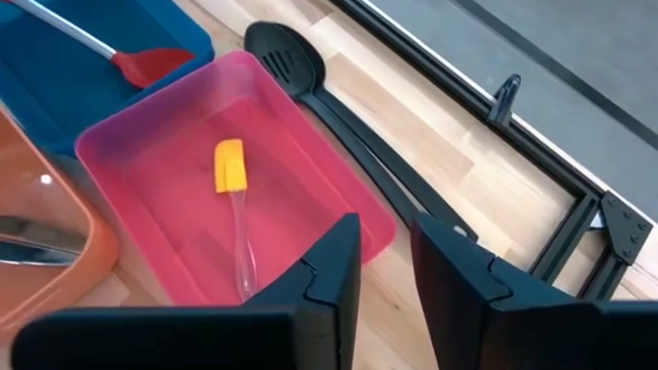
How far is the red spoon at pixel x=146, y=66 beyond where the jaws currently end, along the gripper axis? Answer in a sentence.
In the gripper's forward direction, the gap from the tips to the red spoon at pixel x=146, y=66 measures 33.2 centimetres.
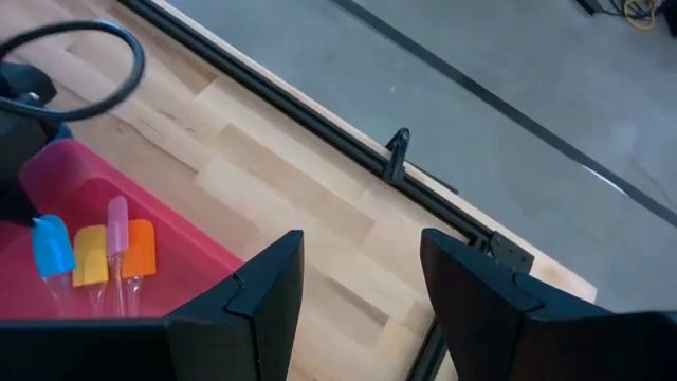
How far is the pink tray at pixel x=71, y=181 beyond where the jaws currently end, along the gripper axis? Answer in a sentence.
In the gripper's forward direction, the gap from the tips to the pink tray at pixel x=71, y=181 measures 24.5 centimetres.
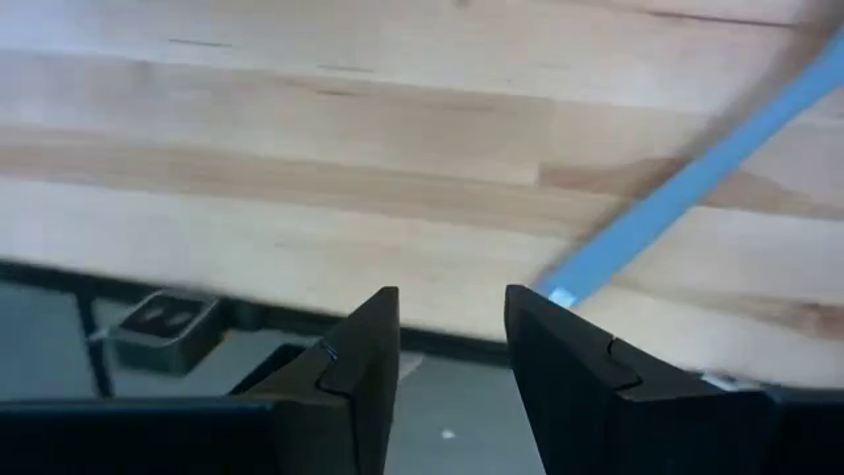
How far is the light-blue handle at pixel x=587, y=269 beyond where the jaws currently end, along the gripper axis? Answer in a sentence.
In the gripper's forward direction, the gap from the tips to the light-blue handle at pixel x=587, y=269 measures 11.5 centimetres.
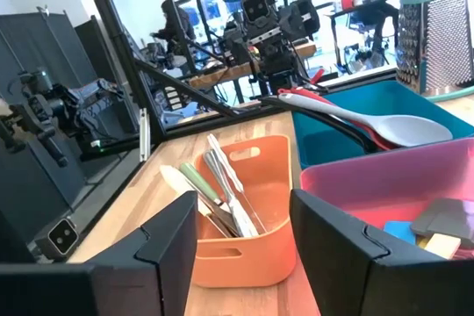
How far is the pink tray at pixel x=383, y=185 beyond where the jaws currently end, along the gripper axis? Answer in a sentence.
In the gripper's forward direction, the gap from the tips to the pink tray at pixel x=383, y=185 measures 19.4 centimetres.
